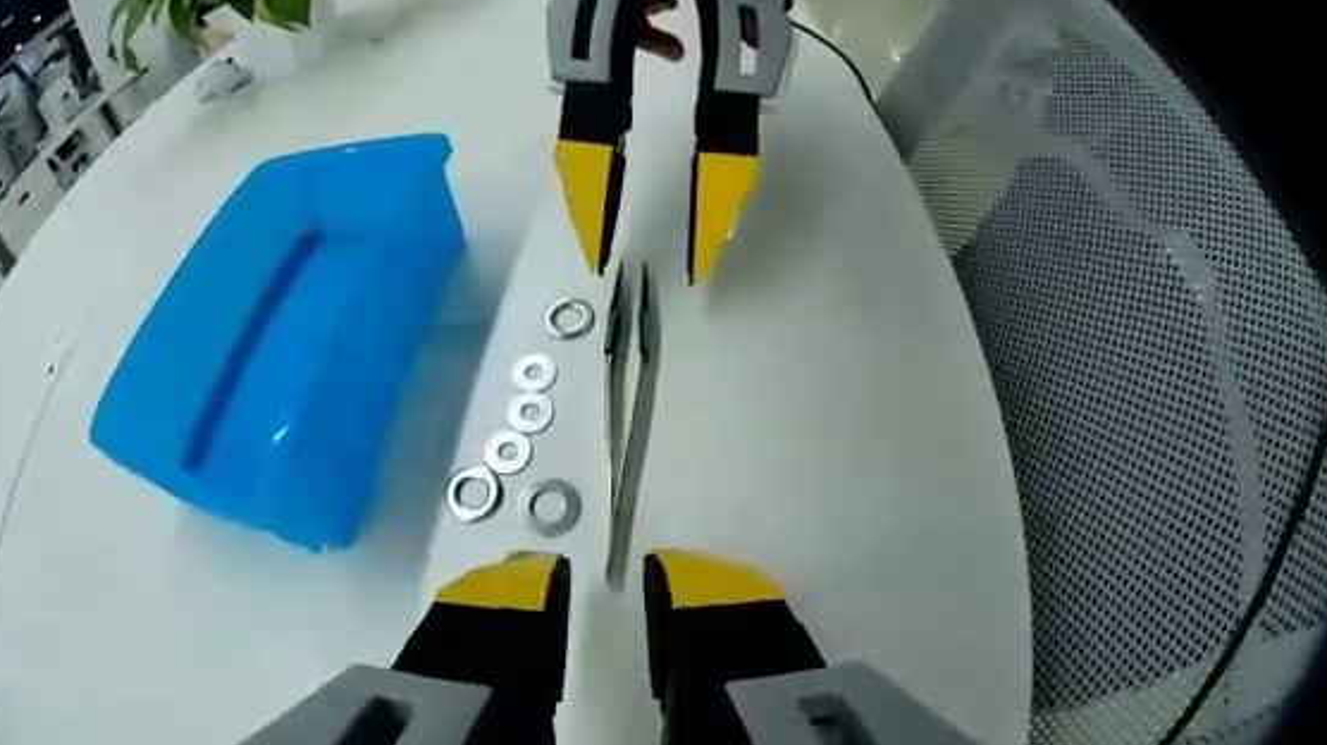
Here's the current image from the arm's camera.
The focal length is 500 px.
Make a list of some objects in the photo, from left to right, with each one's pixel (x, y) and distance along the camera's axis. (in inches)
blue plastic tray: [261, 388]; 7.2 in
metal washer: [507, 452]; 6.4 in
metal washer: [526, 414]; 6.8 in
metal washer: [533, 373]; 7.1 in
metal washer: [569, 318]; 7.7 in
metal tweezers: [628, 433]; 6.4 in

